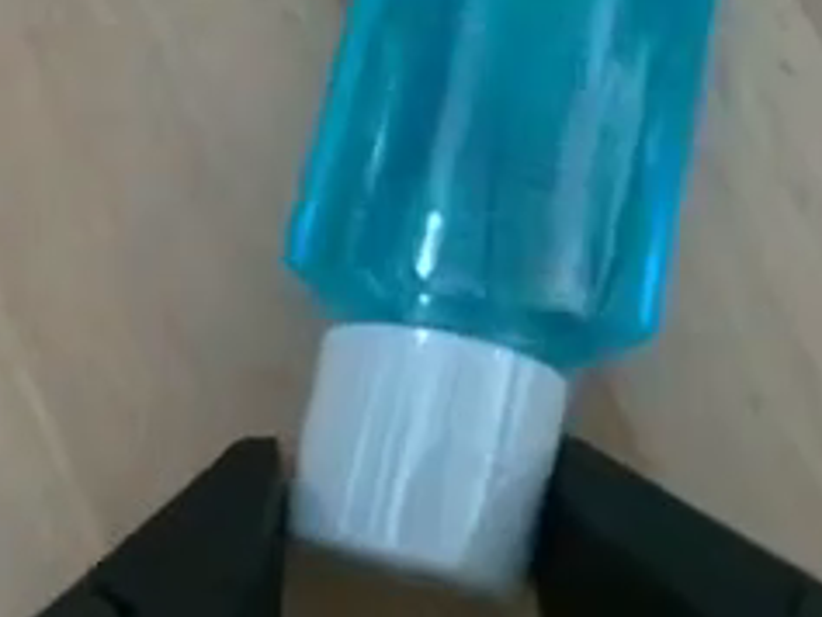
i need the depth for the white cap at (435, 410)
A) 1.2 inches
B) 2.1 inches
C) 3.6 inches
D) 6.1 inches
C
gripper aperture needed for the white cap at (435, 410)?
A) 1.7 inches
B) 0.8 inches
B
